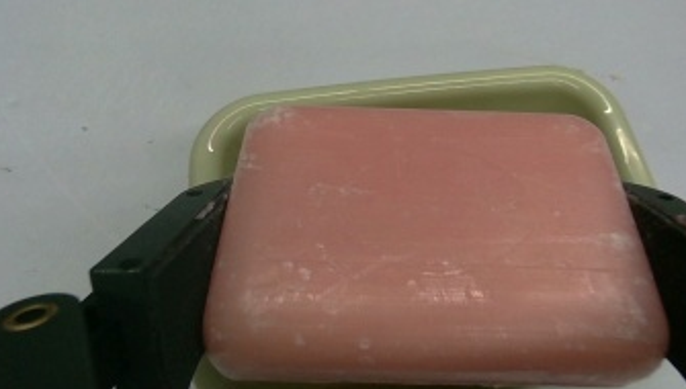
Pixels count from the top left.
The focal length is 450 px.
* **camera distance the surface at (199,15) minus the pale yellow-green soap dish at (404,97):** 0.054 m
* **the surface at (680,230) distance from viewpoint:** 0.069 m
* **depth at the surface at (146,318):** 0.065 m
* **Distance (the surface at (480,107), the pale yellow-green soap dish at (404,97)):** 0.024 m
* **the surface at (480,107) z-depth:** 0.129 m
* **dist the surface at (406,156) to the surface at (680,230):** 0.048 m
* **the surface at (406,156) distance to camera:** 0.083 m
